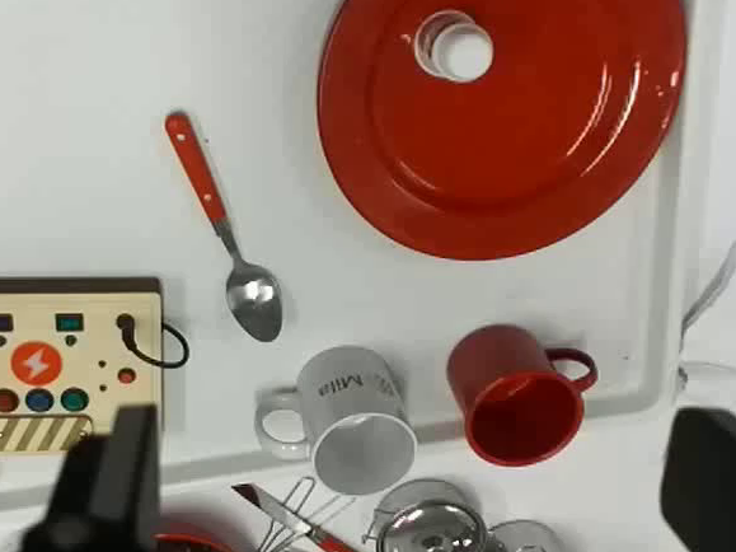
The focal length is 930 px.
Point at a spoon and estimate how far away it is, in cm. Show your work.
Pixel: (251, 282)
Opposite edges: (189, 117), (269, 341)
Apparent size = √((269 - 189)² + (341 - 117)²) = 238 px
Actual size ≈ 18.9 cm
Distance from the camera = focal length · actual size / apparent size = 930 · 18.9 / 238 = 73.9 cm
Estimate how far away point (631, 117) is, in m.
0.663
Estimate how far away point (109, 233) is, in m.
0.714
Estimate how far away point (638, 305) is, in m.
0.769
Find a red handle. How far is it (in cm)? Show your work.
Pixel: (177, 124)
Opposite edges: (172, 114), (217, 221)
Apparent size = √((217 - 172)² + (221 - 114)²) = 116 px
Actual size ≈ 8.5 cm
Distance from the camera = focal length · actual size / apparent size = 930 · 8.5 / 116 = 68.1 cm
